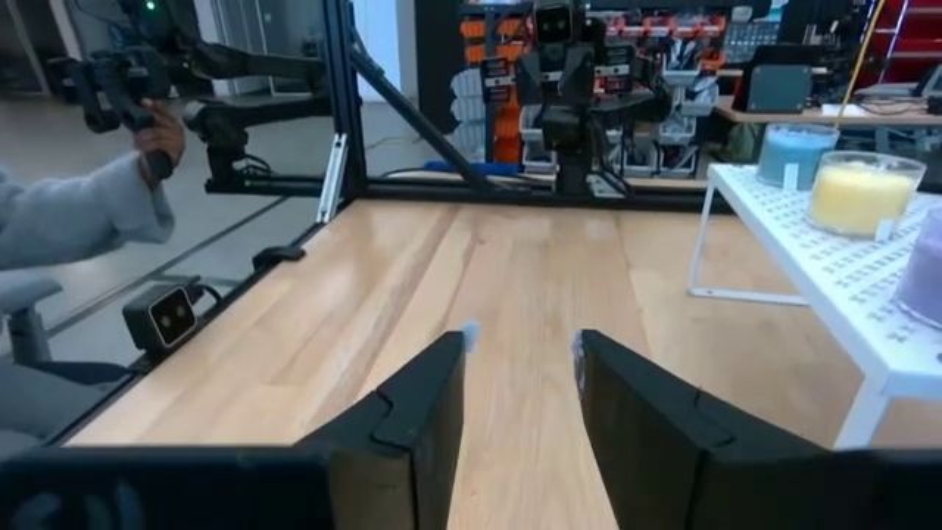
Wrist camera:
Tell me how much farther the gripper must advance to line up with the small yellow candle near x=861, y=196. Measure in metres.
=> 0.180 m in the pointing direction.
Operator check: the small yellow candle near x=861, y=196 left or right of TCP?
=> It's right for the small yellow candle near x=861, y=196.
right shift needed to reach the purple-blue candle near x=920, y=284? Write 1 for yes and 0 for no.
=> 1
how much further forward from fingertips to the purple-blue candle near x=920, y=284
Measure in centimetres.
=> The purple-blue candle near x=920, y=284 is 9.4 cm ahead.
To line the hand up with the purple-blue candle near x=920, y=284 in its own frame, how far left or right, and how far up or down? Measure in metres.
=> Move 0.184 m right and 0.023 m down.
